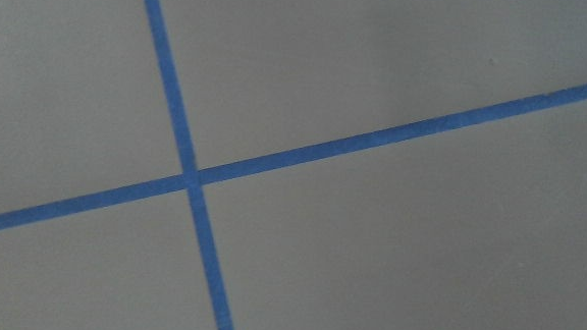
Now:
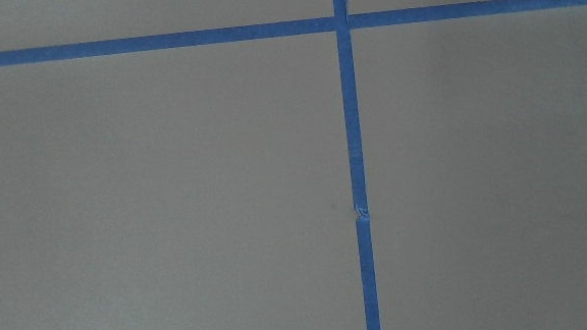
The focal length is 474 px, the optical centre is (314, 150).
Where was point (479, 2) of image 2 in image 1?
[340, 140]
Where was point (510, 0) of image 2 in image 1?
[372, 133]
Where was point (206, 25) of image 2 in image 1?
[43, 200]
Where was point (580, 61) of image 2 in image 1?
[460, 189]
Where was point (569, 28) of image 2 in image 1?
[442, 155]
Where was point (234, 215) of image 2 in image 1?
out of view
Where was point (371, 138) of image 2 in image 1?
[239, 303]
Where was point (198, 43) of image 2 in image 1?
[35, 220]
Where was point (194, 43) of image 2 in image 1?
[31, 221]
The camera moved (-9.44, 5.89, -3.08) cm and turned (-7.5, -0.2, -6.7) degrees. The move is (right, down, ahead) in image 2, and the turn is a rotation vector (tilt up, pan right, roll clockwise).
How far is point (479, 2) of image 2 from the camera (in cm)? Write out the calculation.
Same point in image 1: (340, 140)
Lens distortion: small
Without the rotation = (340, 140) rotated by (7.5, 0.2, 6.7) degrees = (347, 81)
Parallax in x = 347 - 479 = -132 px
Pixels from centre = 347 - 314 = 33 px
Depth = (focal length × move right - pixels from centre × move ahead) / parallax = (474 × (-9.44) - 33 × (-3.08)) / (-132) = (-4474.56 - (-101.64)) / (-132) = -4372.92 / (-132) = 33.1 cm
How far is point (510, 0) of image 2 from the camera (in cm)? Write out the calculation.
Same point in image 1: (372, 133)
Lens distortion: small
Without the rotation = (372, 133) rotated by (7.5, 0.2, 6.7) degrees = (380, 77)
Parallax in x = 380 - 510 = -130 px
Pixels from centre = 380 - 314 = 66 px
Depth = (focal length × move right - pixels from centre × move ahead) / parallax = (474 × (-9.44) - 66 × (-3.08)) / (-130) = (-4474.56 - (-203.28)) / (-130) = -4271.28 / (-130) = 32.9 cm
